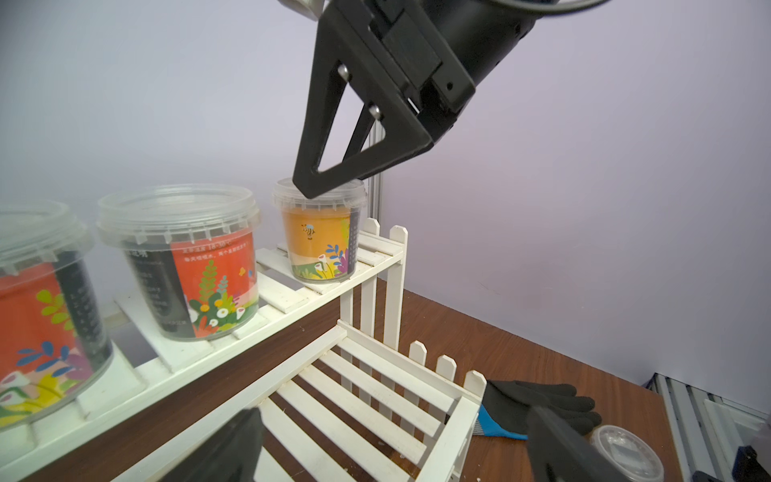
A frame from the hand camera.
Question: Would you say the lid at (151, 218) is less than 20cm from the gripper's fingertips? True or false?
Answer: true

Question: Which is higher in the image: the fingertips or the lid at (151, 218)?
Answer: the lid at (151, 218)

